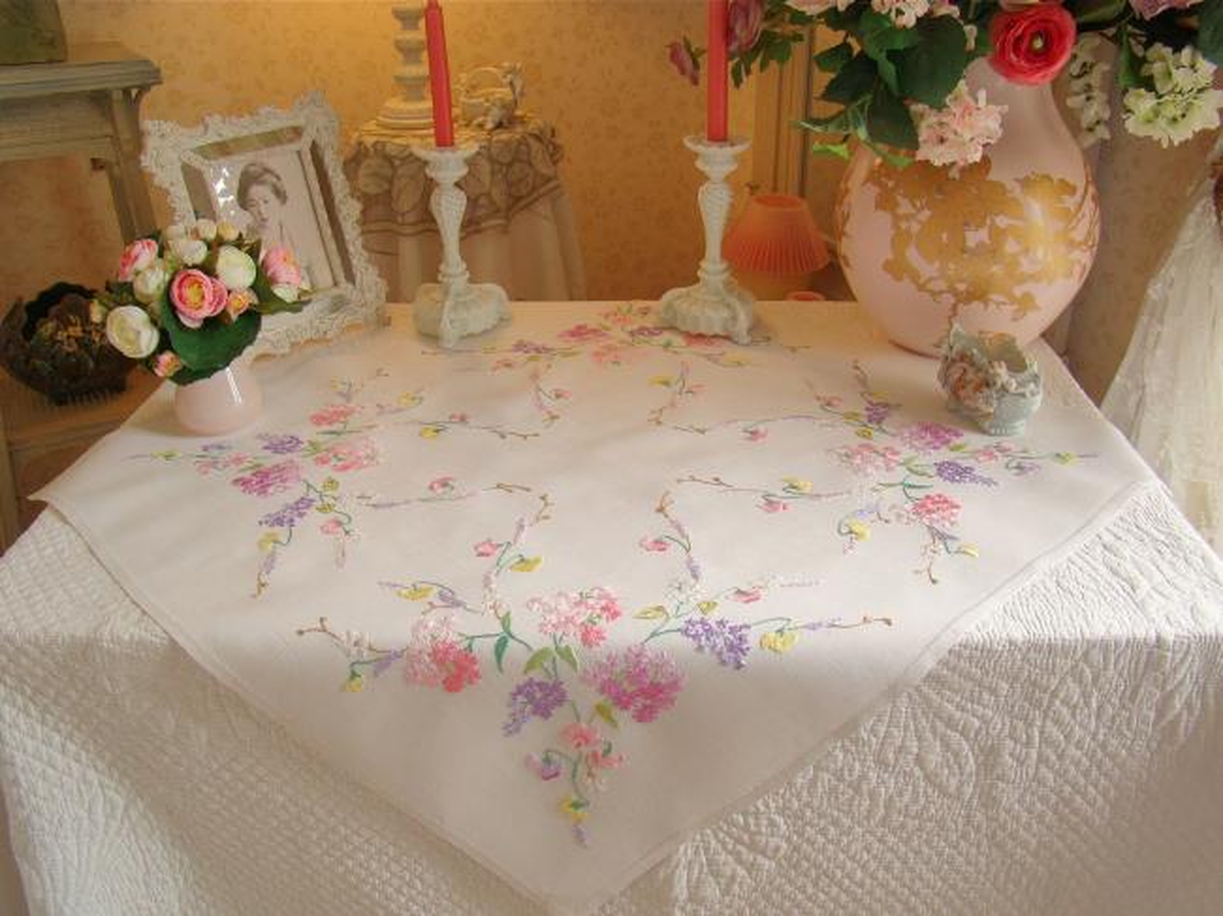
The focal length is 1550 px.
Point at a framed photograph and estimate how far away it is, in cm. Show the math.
Position in the image: (277, 205)
Edges: (206, 119), (371, 320)
Size in pixels = sqrt((371 - 206)^2 + (320 - 119)^2) = 260 px
Actual size: about 30.8 cm
Distance from the camera = focal length * actual size / size in pixels = 1550 * 30.8 / 260 = 183.6 cm
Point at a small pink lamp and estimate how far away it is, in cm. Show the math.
Position in the image: (776, 245)
Edges: (772, 300), (778, 194)
Size in pixels = sqrt((778 - 772)^2 + (300 - 194)^2) = 106 px
Actual size: about 17.8 cm
Distance from the camera = focal length * actual size / size in pixels = 1550 * 17.8 / 106 = 260.3 cm
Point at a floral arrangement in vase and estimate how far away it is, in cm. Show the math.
Position in the image: (196, 298)
Edges: (95, 320), (298, 268)
Size in pixels = sqrt((298 - 95)^2 + (320 - 268)^2) = 210 px
Actual size: about 22.0 cm
Distance from the camera = focal length * actual size / size in pixels = 1550 * 22.0 / 210 = 162.4 cm
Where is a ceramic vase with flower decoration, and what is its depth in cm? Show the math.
Position in the image: (973, 226)
Edges: (860, 301), (1082, 155)
Size in pixels = sqrt((1082 - 860)^2 + (301 - 155)^2) = 266 px
Actual size: about 29.8 cm
Distance from the camera = focal length * actual size / size in pixels = 1550 * 29.8 / 266 = 173.6 cm
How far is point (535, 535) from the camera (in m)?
1.546
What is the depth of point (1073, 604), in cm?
145.1
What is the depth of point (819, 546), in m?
1.518
